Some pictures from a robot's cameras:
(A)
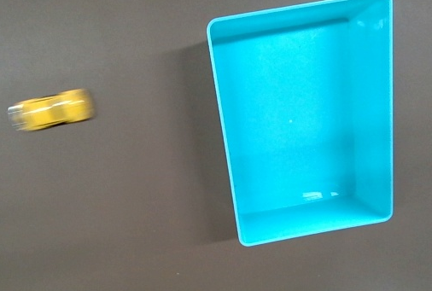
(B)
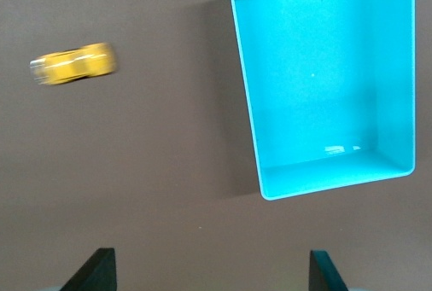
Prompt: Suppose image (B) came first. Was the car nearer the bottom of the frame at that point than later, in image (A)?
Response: No

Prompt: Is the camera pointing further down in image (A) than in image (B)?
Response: No

